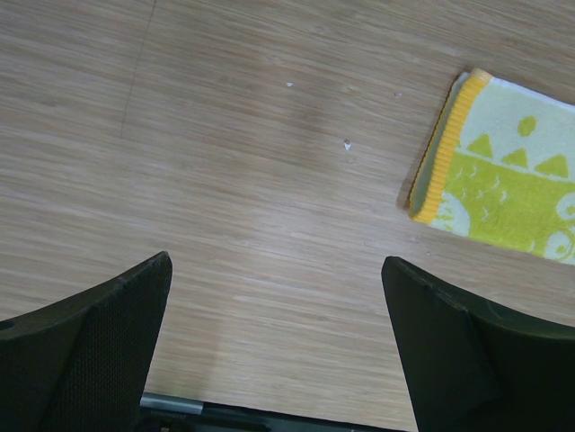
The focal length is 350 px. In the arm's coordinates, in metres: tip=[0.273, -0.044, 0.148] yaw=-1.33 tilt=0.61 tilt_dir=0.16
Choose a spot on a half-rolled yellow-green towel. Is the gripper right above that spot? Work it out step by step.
Half-rolled yellow-green towel: pixel (494, 184)
Going straight down, the gripper lands at: (272, 195)
Error right in the picture ≈ 0.179 m
Error up in the picture ≈ 0.009 m
Picture right, in the arm's axes = (cos(yaw), sin(yaw)) = (cos(-1.33), sin(-1.33)) = (0.238, -0.971)
Picture up, in the arm's axes = (-sin(yaw), cos(yaw)) = (0.971, 0.238)
Move = error right × picture right + error up × picture up = 0.179 × (0.238, -0.971) + 0.009 × (0.971, 0.238) = (0.051, -0.172) m
Target = tip + move = (0.273, -0.044) + (0.051, -0.172) = (0.324, -0.216) m
Distance to move = √(0.051² + (-0.172)²) = 0.179 m
Lined up (within 0.02 m)? 0.179 ≥ 0.02, so no
